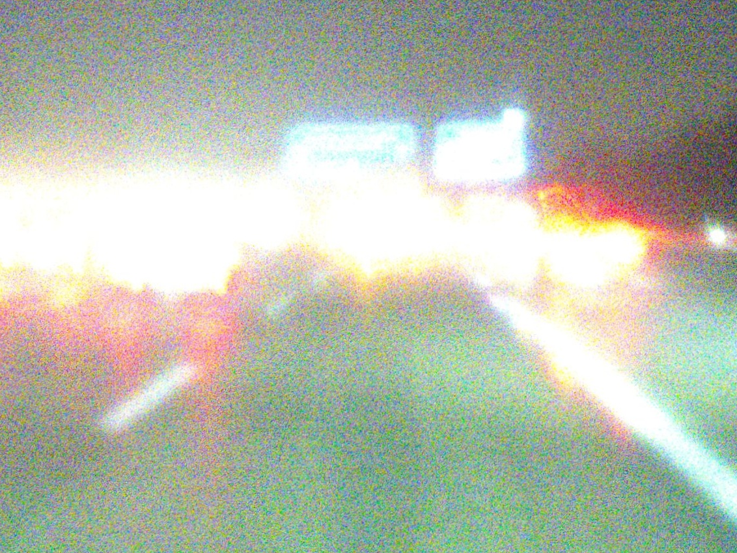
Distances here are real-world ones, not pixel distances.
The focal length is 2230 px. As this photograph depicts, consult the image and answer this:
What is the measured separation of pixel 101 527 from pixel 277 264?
73.0 ft

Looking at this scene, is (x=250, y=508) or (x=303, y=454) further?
(x=303, y=454)

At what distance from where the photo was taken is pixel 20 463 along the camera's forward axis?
13599mm

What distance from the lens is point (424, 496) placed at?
1172cm

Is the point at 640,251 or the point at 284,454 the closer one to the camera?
the point at 284,454

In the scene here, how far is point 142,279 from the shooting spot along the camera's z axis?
3258cm

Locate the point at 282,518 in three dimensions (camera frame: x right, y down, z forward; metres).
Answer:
(-0.42, 1.18, 11.05)

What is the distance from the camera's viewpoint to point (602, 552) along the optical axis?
1001cm

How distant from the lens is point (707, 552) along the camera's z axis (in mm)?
9876

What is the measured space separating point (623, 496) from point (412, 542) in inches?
73.9

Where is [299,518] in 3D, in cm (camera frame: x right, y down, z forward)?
(-34, 118, 1101)

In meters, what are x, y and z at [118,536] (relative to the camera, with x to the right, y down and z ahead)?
(-1.17, 1.21, 10.46)

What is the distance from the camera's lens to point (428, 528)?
1059 centimetres

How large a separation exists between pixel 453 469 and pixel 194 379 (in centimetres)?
763

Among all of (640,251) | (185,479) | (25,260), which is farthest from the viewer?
(25,260)

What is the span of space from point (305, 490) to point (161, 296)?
67.9 feet

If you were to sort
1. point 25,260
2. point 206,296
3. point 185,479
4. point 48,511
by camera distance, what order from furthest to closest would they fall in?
point 25,260
point 206,296
point 185,479
point 48,511

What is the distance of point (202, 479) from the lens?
12257 mm

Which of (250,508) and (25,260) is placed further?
(25,260)

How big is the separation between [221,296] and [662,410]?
1649 centimetres

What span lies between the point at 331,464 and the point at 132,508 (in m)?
2.07

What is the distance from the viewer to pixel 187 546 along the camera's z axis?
10092 mm

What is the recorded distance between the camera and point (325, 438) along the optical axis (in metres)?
14.7
